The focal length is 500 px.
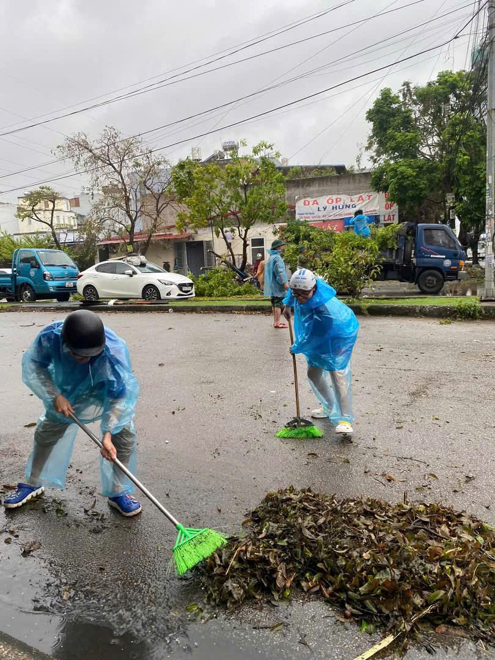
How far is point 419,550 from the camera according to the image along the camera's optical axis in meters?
2.45

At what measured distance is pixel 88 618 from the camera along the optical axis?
7.70ft

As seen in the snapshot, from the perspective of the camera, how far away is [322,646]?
2086 mm

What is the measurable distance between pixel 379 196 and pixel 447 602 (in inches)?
825

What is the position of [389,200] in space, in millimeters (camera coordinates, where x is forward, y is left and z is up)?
(20719, -5931, 5395)

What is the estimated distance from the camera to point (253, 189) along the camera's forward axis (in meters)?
17.6

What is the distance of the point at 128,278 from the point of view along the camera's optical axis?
15445 millimetres

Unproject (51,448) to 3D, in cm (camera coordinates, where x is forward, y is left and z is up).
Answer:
(326, 129, -78)

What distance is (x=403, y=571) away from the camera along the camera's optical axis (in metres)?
2.32

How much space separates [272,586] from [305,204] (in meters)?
21.1

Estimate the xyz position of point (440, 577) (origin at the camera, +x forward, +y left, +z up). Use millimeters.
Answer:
(2277, -887, -1134)

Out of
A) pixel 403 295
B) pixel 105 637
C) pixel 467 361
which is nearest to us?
pixel 105 637

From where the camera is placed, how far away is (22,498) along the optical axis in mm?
3342

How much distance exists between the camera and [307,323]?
4348 mm

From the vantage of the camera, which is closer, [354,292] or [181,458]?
[181,458]

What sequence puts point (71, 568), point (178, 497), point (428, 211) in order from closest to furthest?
1. point (71, 568)
2. point (178, 497)
3. point (428, 211)

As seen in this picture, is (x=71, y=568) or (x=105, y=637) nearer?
(x=105, y=637)

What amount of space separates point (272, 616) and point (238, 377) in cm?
413

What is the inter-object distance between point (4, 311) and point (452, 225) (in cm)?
1811

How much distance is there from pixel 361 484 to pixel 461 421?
158 centimetres

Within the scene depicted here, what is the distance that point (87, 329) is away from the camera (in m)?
2.67

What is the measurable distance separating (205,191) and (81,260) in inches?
628
